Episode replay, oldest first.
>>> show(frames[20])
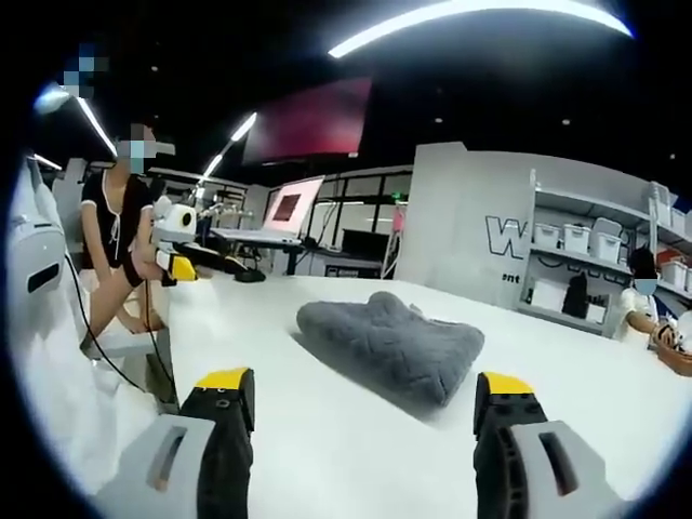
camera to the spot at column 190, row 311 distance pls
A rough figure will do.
approximately 0.3 m

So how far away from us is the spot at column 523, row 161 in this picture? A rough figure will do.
approximately 2.1 m

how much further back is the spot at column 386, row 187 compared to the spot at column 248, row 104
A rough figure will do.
approximately 1.8 m

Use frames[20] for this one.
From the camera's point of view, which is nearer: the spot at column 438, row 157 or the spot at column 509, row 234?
the spot at column 509, row 234

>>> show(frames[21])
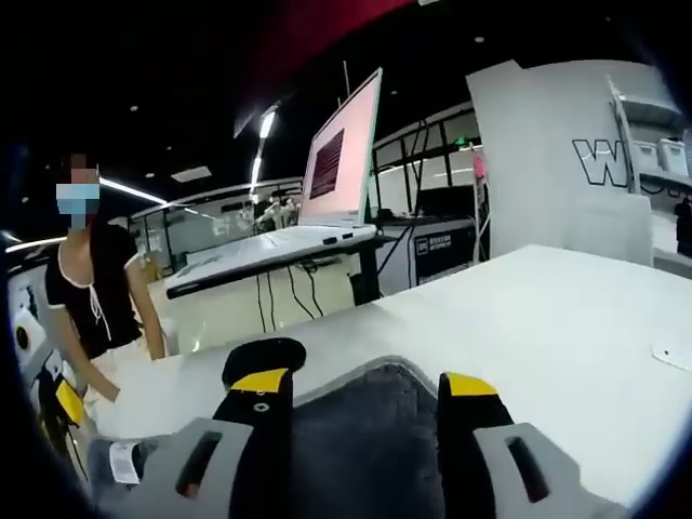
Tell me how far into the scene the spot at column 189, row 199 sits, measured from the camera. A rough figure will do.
approximately 4.6 m

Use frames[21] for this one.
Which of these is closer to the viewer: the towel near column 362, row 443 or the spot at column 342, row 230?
the towel near column 362, row 443

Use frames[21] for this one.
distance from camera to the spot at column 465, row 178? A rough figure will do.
approximately 3.0 m

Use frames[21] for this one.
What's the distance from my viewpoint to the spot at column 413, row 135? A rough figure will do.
approximately 3.6 m

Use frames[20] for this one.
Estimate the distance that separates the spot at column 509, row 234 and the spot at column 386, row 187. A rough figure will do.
approximately 2.5 m

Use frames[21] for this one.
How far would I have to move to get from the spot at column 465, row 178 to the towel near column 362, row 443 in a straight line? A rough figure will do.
approximately 3.6 m

